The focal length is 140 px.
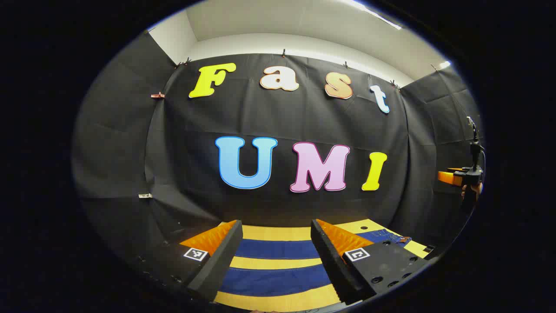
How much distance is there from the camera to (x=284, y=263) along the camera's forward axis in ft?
1.53

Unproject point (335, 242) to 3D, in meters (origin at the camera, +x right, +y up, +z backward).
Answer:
(0.049, -0.081, -0.090)

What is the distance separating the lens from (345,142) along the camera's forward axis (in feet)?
2.35

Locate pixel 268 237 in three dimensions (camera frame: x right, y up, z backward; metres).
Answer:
(-0.054, -0.539, -0.716)

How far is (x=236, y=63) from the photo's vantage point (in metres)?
0.70

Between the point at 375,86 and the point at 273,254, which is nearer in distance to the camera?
the point at 273,254

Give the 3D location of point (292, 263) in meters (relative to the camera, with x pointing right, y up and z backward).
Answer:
(0.071, -0.543, -0.464)

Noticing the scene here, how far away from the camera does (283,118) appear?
70.0cm

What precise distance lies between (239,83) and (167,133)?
1.920 ft

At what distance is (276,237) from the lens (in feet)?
2.37

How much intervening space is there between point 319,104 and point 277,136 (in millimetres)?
329

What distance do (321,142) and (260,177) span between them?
1.246 ft

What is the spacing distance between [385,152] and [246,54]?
1249 millimetres

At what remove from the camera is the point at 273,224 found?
72.2 cm

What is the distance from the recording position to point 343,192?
726 mm

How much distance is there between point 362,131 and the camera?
28.45 inches

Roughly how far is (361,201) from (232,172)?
31.78 inches

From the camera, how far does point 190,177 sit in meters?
0.70

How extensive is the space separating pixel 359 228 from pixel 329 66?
1.29m
